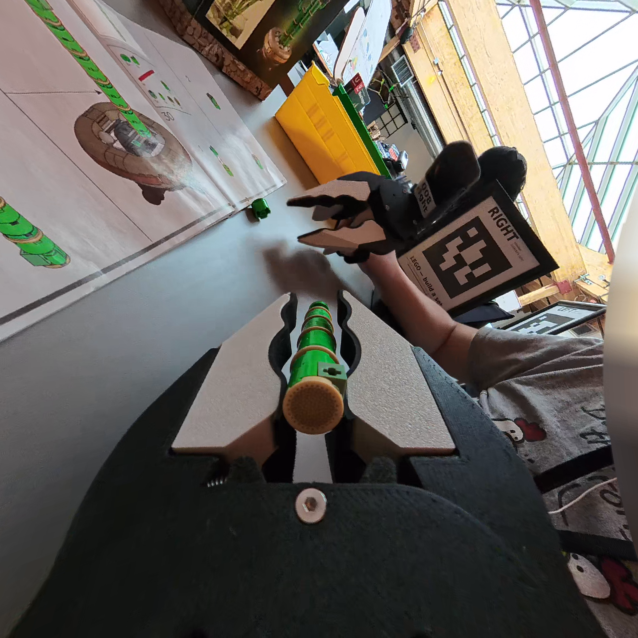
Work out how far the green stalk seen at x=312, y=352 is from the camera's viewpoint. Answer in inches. 3.4
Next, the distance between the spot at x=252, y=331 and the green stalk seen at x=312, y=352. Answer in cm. 3.0
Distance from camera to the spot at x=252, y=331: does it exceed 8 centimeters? yep
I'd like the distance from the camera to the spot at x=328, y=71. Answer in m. 3.256
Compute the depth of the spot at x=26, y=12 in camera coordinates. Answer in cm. 14.1
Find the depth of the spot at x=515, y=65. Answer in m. 4.533
